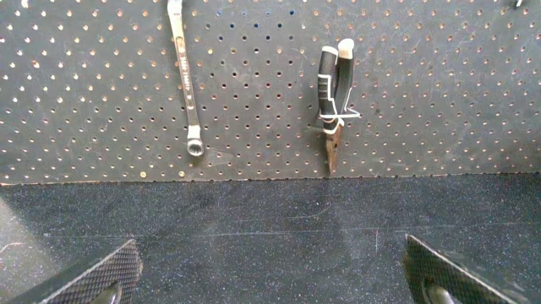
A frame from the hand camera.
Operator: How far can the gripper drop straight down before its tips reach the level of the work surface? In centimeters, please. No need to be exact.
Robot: 15
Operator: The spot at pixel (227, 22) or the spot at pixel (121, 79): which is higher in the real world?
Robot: spot at pixel (227, 22)
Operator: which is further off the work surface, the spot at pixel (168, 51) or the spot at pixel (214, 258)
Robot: spot at pixel (168, 51)
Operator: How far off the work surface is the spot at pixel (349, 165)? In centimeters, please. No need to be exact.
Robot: 2
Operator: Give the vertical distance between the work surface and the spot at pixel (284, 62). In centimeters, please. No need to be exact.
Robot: 16
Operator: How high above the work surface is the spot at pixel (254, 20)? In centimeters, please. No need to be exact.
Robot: 20
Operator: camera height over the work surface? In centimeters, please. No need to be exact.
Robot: 23
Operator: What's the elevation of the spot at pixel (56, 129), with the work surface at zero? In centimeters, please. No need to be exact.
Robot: 8
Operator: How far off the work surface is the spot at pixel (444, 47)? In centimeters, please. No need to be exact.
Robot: 17
